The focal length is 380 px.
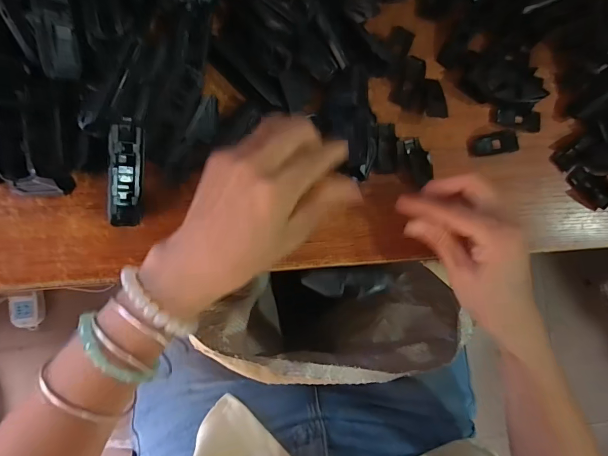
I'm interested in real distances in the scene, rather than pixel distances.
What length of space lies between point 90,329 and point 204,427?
0.191 meters

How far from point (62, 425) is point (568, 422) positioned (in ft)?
1.159

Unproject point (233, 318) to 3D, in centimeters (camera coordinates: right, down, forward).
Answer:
(-7.2, 9.5, 40.5)

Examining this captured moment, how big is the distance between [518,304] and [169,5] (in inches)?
12.17

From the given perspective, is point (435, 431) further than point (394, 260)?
Yes

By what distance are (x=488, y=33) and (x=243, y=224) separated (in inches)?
10.71

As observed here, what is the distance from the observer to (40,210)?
0.289 metres

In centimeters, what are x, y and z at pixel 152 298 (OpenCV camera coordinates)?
(-8.7, 4.1, 23.0)

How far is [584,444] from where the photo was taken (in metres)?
0.279

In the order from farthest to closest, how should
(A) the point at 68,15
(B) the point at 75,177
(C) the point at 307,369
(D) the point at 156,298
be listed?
1. (C) the point at 307,369
2. (B) the point at 75,177
3. (A) the point at 68,15
4. (D) the point at 156,298

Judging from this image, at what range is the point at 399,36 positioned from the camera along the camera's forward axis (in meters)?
0.309

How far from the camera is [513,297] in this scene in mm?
243

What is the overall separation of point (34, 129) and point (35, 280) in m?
0.105

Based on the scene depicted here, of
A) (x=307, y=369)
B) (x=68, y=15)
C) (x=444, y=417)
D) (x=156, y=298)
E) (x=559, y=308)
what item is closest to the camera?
(x=156, y=298)

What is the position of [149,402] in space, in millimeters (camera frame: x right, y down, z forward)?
(-162, 185, 420)

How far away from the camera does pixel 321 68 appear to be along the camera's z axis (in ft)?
0.944

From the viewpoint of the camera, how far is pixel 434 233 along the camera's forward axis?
0.256 meters

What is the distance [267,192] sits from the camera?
0.206 m

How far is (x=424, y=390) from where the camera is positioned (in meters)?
0.406

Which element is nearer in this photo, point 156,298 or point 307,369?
point 156,298

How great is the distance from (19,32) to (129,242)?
0.146 meters

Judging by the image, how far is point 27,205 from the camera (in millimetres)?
287

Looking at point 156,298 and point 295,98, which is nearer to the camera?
point 156,298
